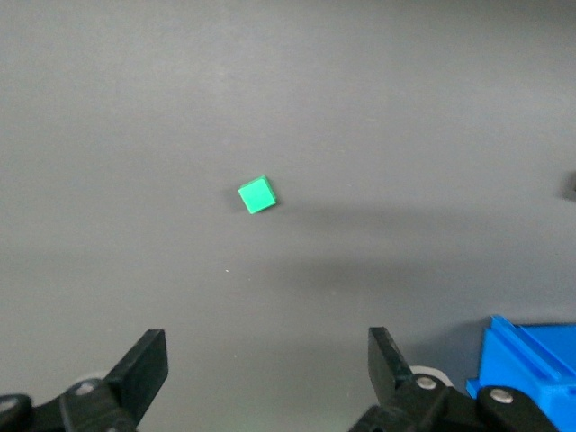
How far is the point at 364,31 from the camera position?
425mm

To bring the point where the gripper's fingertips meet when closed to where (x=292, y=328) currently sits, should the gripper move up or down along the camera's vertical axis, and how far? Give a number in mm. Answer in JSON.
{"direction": "down", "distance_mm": 103}

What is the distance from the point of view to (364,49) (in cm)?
42.9

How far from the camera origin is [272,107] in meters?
0.45

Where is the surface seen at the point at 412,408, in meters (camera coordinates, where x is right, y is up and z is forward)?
(0.033, -0.051, 0.094)

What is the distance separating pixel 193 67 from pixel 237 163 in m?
0.13

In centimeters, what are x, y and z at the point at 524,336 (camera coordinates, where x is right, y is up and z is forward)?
(32.4, -16.1, 48.0)

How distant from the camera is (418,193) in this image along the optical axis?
478 mm

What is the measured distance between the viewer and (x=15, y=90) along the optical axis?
437mm

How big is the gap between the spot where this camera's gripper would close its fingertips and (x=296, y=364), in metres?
0.42

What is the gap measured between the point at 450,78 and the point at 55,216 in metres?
0.56

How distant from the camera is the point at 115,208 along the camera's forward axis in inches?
18.86

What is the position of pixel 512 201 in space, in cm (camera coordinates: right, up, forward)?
(30.9, 2.6, 48.2)

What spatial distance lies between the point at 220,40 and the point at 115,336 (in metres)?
0.45

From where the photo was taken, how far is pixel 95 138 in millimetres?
454

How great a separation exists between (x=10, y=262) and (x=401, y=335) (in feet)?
1.93

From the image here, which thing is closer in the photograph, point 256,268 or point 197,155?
point 197,155

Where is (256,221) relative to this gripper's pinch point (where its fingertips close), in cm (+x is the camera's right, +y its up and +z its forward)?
(-3.8, 5.9, 32.2)

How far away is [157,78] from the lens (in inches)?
17.16

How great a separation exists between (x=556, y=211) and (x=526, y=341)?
18.6cm

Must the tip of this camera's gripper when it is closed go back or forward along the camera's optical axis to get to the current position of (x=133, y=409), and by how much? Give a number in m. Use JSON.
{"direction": "back", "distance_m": 0.043}

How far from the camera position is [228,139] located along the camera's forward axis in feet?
1.50

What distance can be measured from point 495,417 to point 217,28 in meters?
0.46

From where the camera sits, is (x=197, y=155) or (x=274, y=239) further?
(x=274, y=239)
